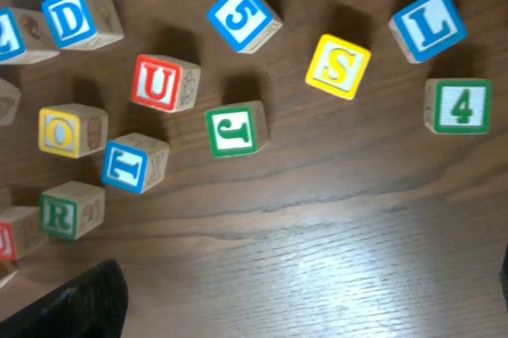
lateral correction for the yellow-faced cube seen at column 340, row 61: right by 2.1 centimeters
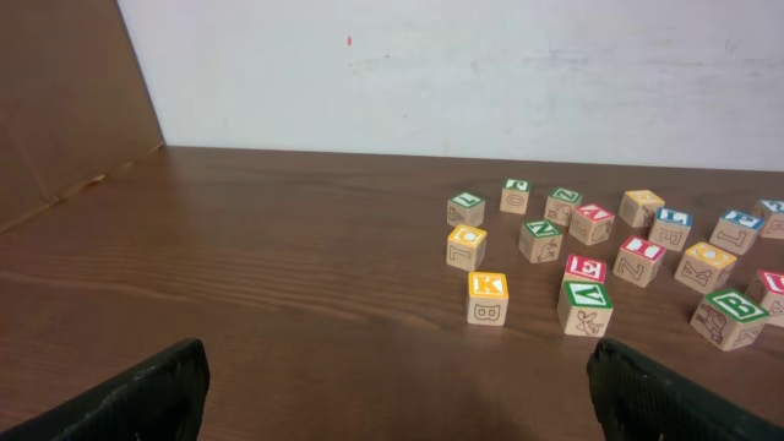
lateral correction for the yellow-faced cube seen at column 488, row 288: right by 7.3 centimeters
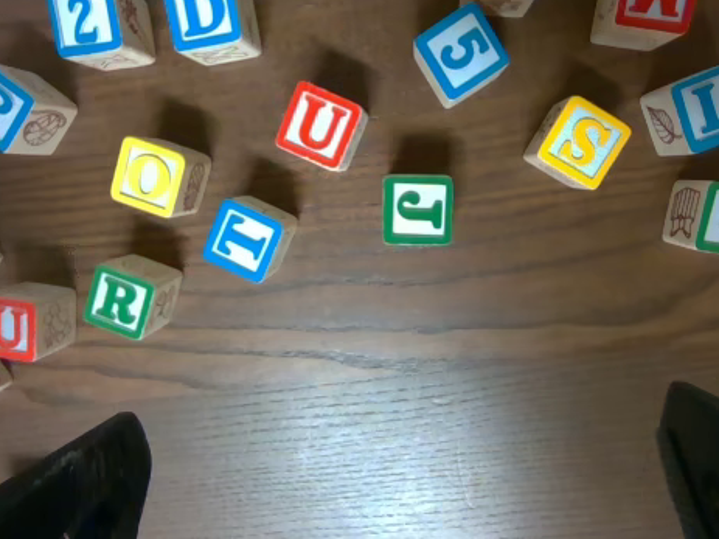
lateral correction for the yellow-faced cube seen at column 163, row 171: left by 10.0 centimeters
